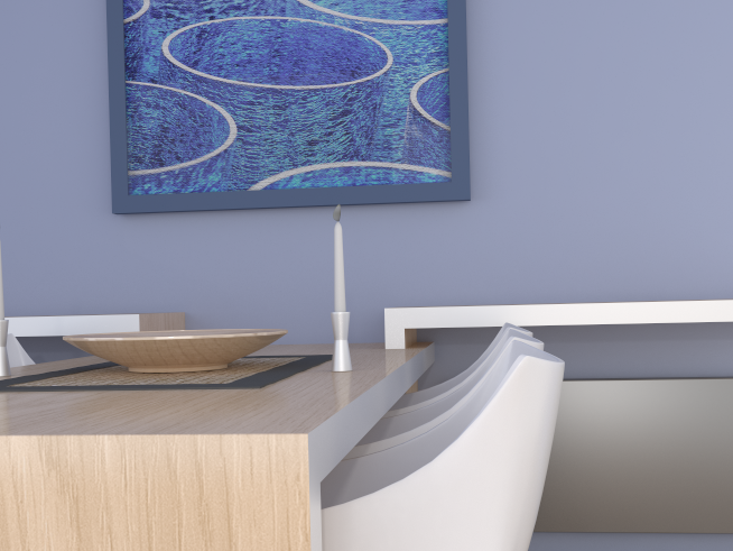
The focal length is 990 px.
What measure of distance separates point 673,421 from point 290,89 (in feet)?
5.53

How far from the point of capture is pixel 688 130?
3.32 meters

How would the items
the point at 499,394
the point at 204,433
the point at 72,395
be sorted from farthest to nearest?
1. the point at 72,395
2. the point at 499,394
3. the point at 204,433

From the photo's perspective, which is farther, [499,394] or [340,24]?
[340,24]

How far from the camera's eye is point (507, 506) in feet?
4.08

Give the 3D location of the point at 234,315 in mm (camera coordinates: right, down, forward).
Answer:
(-465, 143, 3501)

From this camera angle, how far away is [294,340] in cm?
347

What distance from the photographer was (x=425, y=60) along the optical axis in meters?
3.37

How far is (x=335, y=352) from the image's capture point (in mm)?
2059

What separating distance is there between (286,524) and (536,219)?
242cm

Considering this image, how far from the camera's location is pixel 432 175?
11.0 ft

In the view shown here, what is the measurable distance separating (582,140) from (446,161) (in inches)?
18.1

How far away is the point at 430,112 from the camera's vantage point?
336cm

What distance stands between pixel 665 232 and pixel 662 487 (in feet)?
2.74

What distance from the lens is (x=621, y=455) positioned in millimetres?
3244

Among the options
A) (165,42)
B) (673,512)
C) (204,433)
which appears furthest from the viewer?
(165,42)

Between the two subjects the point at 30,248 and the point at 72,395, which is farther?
the point at 30,248

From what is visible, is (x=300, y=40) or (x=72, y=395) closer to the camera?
(x=72, y=395)

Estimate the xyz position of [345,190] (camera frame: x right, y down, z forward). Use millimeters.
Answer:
(-71, -289, 3389)

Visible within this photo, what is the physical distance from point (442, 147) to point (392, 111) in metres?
0.21

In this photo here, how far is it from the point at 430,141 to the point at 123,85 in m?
1.10

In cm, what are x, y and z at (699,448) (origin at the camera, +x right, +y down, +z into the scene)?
(108, 56, 321)

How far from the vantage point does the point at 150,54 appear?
3490 millimetres
